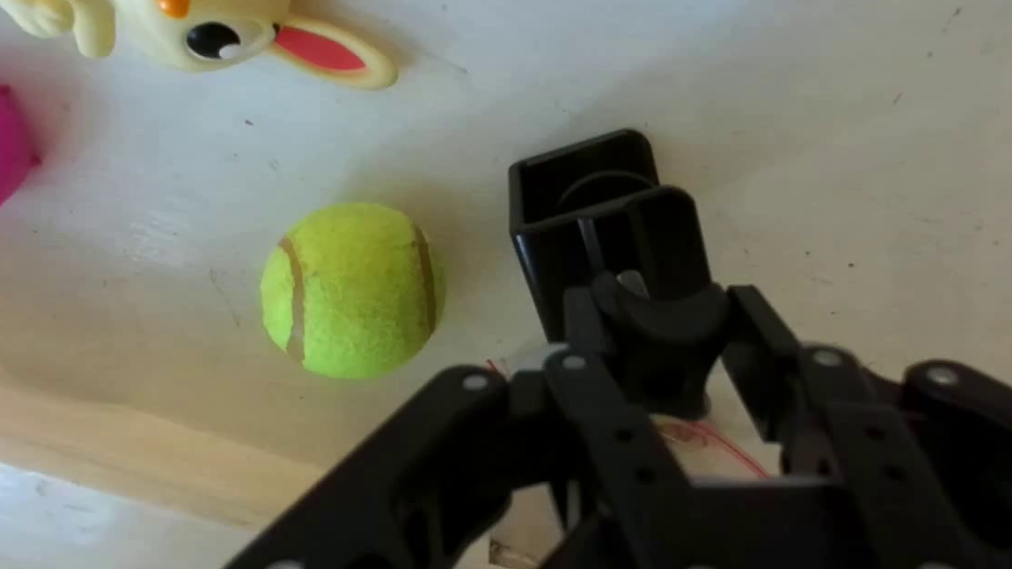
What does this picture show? A black gripper is over a pale surface next to a black open-topped container, with a yellow-green tennis ball, a pale yellow long-eared toy and part of a bright pink object nearby.
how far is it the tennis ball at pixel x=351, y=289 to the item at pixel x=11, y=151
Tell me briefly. approx 13 centimetres
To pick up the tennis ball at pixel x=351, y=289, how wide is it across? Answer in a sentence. I'd estimate 6 centimetres.
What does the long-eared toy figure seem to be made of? Smooth plastic or rubber
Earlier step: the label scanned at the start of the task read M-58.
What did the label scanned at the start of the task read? The label read M-58.
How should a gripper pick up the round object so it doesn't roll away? Grip it evenly from opposite sides
